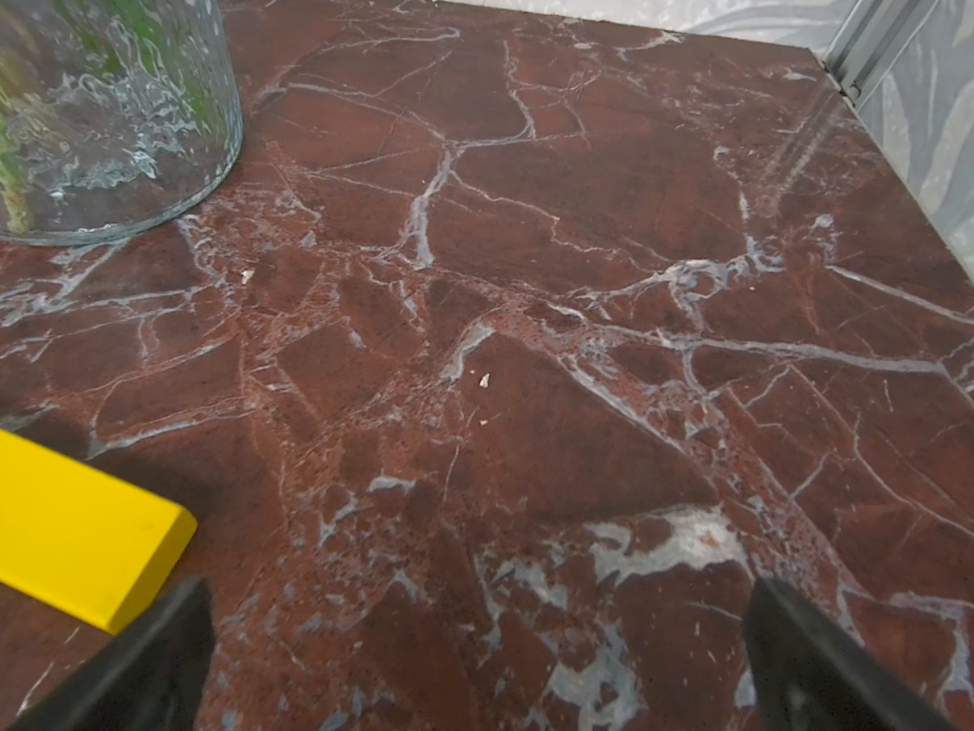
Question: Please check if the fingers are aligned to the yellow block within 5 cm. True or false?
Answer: False

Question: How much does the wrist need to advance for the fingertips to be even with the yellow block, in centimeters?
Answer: 4.6

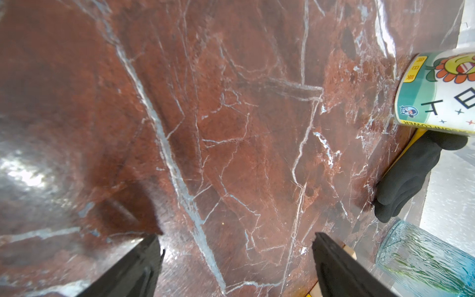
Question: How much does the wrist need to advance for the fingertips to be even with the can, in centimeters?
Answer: 11.8

